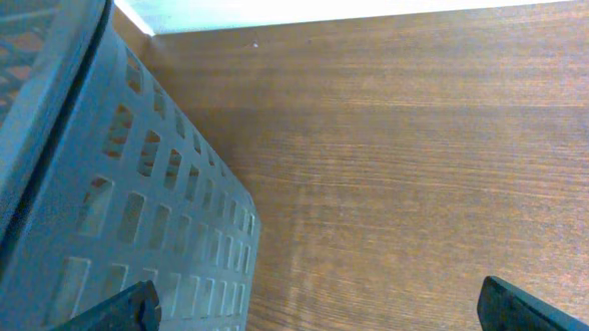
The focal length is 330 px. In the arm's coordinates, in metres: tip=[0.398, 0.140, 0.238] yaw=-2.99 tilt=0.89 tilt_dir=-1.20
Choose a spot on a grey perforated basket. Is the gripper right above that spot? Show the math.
Grey perforated basket: at (138, 211)
Where the gripper would land: (386, 313)
Error right in the picture ~ -0.105 m
Error up in the picture ~ 0.044 m
Picture right, in the arm's axes = (cos(yaw), sin(yaw)) = (cos(-2.99), sin(-2.99)) = (-0.989, -0.151)
Picture up, in the arm's axes = (-sin(yaw), cos(yaw)) = (0.151, -0.989)
Move = error right * picture right + error up * picture up = -0.105 * (-0.989, -0.151) + 0.044 * (0.151, -0.989) = (0.110, -0.028) m
Goal = tip + move = (0.398, 0.140) + (0.110, -0.028) = (0.508, 0.112) m
Distance to move = sqrt(0.110**2 + (-0.028)**2) = 0.114 m
Lined up (within 0.02 m)? 0.114 >= 0.02, so no
